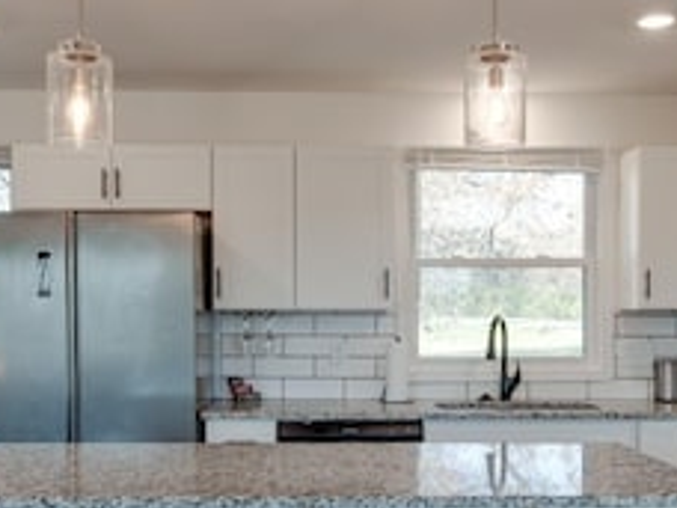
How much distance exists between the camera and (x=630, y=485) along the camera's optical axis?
7.31 ft

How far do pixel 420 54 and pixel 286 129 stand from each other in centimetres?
90

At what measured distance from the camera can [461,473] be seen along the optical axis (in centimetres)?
241

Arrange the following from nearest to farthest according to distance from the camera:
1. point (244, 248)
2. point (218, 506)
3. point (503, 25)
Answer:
point (218, 506)
point (503, 25)
point (244, 248)

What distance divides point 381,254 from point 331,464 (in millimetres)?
1995

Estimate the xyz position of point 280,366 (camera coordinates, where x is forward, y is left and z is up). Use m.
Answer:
(4.68, 0.27, -0.55)

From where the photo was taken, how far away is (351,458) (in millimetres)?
2646

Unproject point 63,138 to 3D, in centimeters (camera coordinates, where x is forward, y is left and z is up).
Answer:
(263, 71, 29)

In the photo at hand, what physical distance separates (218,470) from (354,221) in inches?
83.2

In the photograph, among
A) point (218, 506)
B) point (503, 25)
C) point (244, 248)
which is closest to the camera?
point (218, 506)

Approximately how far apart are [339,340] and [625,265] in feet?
4.58

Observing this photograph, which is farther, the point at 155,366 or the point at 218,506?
the point at 155,366

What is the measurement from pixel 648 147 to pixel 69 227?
8.53 feet

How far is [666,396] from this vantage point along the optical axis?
4.52 metres

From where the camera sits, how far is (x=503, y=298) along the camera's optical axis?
475cm

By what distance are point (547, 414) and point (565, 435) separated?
121mm

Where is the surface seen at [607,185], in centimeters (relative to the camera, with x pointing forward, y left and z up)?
(470, -129, 32)

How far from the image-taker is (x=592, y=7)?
3.45 metres

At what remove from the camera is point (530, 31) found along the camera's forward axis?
12.3 ft

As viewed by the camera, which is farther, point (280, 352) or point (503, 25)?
point (280, 352)

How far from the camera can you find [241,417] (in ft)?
13.3

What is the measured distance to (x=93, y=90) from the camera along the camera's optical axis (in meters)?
2.61
